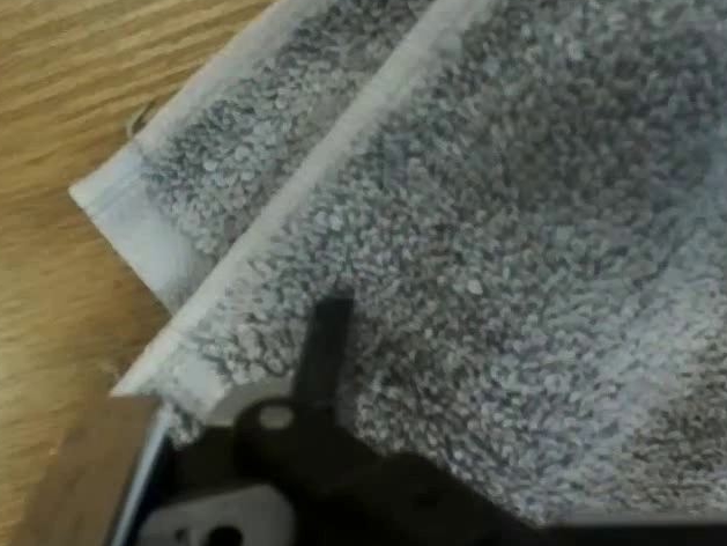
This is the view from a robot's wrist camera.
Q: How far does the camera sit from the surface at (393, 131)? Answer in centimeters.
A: About 17.0 centimeters.
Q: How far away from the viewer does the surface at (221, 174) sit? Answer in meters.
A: Roughly 0.182 meters from the viewpoint.
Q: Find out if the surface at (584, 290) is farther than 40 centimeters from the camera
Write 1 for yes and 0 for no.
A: 0
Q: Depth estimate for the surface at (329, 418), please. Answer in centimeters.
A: Close to 11.6 centimeters.
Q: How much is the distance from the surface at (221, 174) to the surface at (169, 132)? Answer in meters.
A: That's roughly 0.014 meters.
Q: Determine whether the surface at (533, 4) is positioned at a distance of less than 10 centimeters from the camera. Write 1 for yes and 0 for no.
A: 0
